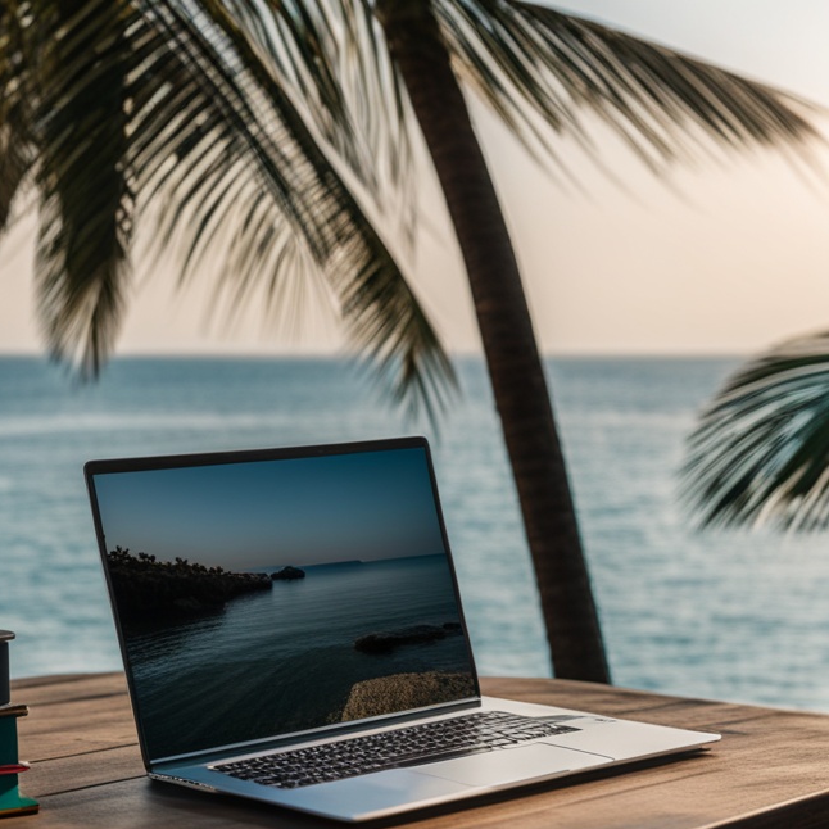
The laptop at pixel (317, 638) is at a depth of 1.39 meters.
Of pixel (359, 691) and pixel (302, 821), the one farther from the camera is pixel (359, 691).
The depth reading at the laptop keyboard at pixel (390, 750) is 1.31 meters.
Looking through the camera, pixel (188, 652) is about 1.33 meters away.
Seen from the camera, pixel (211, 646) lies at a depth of 1.34 meters.
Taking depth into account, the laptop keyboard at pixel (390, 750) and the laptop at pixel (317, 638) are 0.11 meters apart.
